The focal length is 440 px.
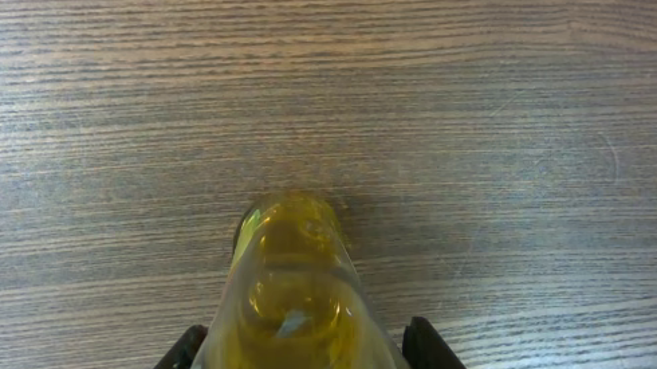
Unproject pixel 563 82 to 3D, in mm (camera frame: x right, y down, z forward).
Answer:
(106, -46, 201)

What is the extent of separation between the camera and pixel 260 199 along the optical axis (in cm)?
18.6

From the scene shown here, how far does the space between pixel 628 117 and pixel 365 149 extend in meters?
0.126

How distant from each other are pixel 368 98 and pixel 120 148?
10.6 cm

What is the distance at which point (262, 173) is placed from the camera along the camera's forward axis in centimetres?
18.5

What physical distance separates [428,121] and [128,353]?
0.547 feet

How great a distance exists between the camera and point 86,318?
0.181m

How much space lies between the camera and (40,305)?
6.99 inches

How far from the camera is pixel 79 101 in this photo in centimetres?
17.1

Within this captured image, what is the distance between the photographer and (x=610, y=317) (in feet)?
0.719

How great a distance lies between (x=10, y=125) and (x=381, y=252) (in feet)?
0.537

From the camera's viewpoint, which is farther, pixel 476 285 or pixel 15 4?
pixel 476 285

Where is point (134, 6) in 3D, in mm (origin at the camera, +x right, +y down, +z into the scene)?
(-77, -71, 171)

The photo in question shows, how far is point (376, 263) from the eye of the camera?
7.77 inches

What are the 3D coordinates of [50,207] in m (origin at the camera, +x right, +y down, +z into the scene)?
(-0.115, 0.009, 0.174)

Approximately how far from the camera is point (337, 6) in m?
0.182

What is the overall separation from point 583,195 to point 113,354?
0.227 meters

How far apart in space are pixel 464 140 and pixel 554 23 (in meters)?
0.065

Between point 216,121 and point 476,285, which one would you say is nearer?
point 216,121

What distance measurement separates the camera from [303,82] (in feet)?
0.602

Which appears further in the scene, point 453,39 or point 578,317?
point 578,317
